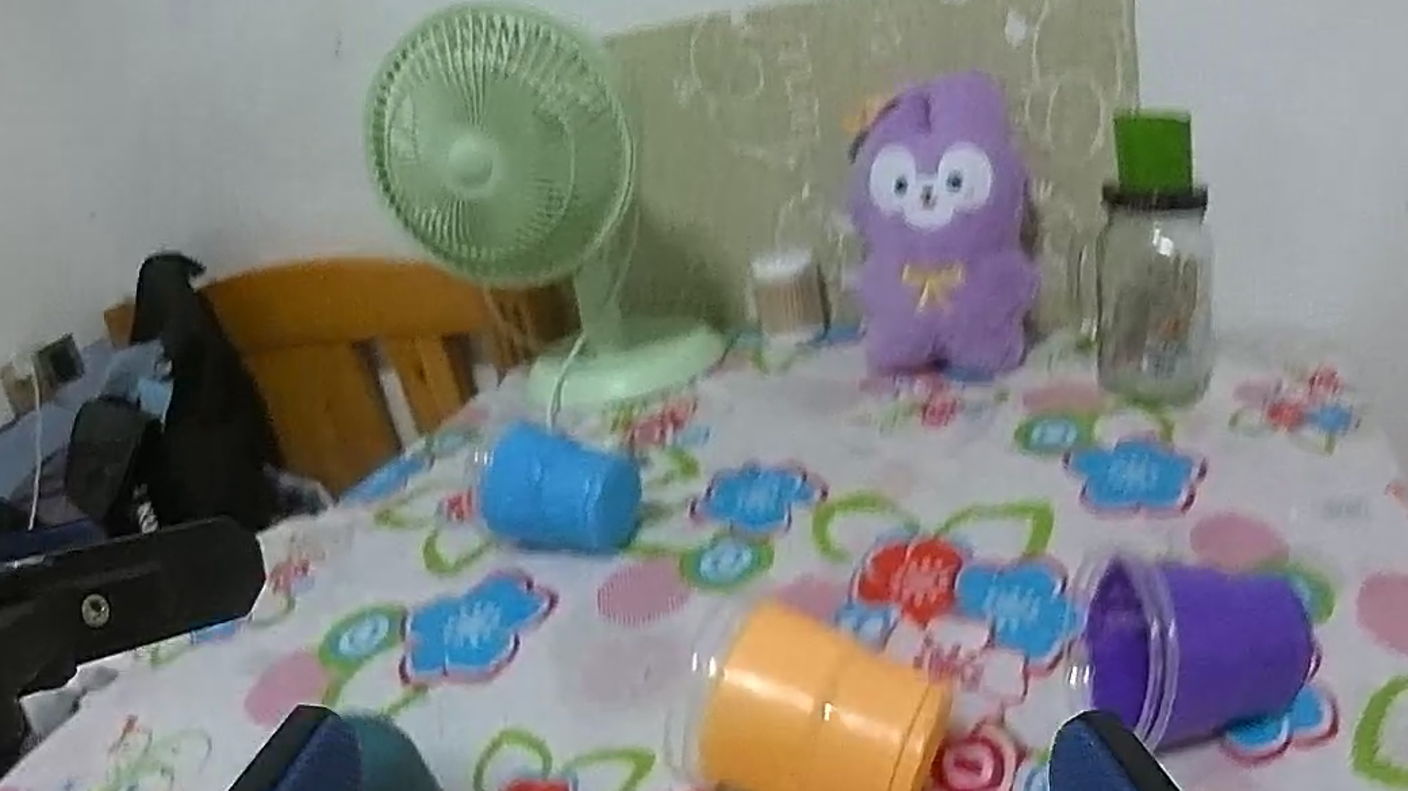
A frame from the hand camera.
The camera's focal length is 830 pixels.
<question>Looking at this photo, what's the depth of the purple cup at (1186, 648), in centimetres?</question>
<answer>22.6 centimetres</answer>
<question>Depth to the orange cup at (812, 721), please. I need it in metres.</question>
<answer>0.248 metres</answer>
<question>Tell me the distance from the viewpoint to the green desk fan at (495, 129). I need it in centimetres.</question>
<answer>52.3 centimetres</answer>
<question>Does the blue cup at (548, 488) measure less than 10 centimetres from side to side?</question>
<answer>Yes</answer>
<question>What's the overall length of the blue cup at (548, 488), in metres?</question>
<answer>0.089 metres</answer>
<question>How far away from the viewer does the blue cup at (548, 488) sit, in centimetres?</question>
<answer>43.8 centimetres</answer>
